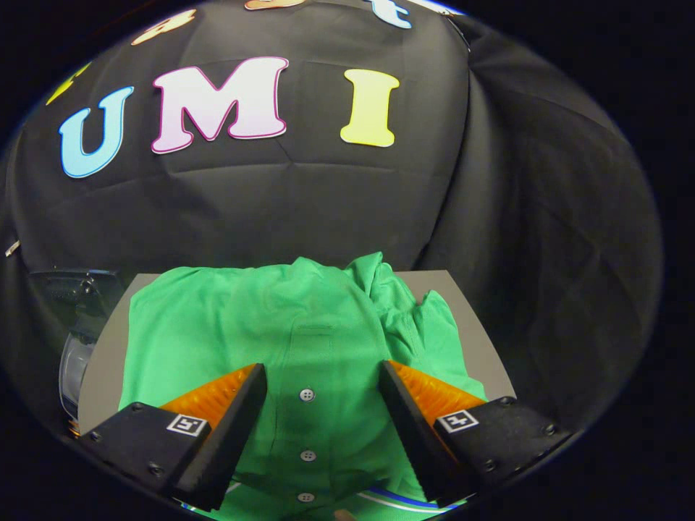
What distance is there between the point at <416, 229> and the green button-front shirt at pixel <296, 325>? 0.759 metres.
Any idea how far the point at <192, 160> is from the point at <306, 163>? 0.314 metres.
what depth is the green button-front shirt at pixel <296, 325> at 0.164 metres.
At what distance from the camera does the point at <241, 204> appear? 0.599 metres.
Quick one: the point at <192, 160> nearer the lens than the point at <235, 325>? No.
